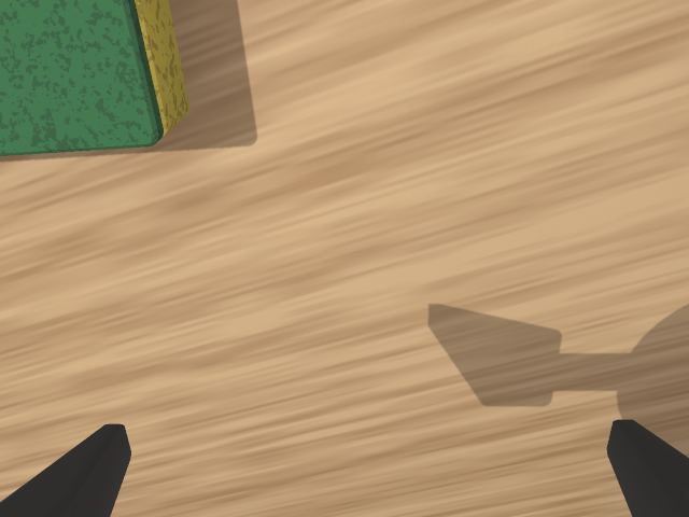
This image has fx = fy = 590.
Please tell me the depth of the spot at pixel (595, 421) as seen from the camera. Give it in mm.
About 226 mm
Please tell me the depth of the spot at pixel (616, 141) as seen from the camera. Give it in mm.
About 174 mm
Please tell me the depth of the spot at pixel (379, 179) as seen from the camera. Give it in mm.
About 183 mm
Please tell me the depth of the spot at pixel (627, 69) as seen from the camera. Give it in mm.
About 164 mm
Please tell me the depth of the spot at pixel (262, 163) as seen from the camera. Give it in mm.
About 181 mm
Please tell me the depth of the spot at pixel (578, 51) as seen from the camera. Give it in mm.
About 163 mm
